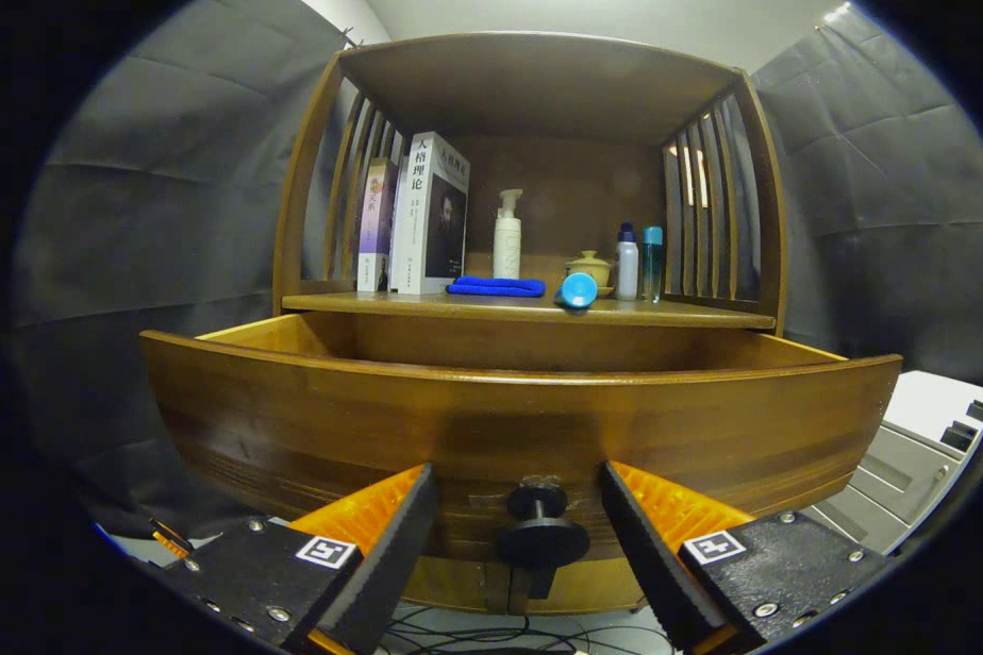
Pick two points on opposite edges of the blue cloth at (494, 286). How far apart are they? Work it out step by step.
Real span ≈ 14.2 cm
Endpoints: (449, 284), (545, 289)
Span in the image = √((545 − 449)² + (289 − 284)²) = 96 px
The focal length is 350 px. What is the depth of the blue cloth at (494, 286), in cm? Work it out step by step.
Distance = focal length × real span / span in the image = 350 × 14.2 / 96 = 51.8 cm
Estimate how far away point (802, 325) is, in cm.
91.2
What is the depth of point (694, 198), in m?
0.49
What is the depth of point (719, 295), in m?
0.44
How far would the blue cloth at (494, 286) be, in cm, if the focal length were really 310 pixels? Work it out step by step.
Distance = focal length × real span / span in the image = 310 × 14.2 / 96 = 45.9 cm
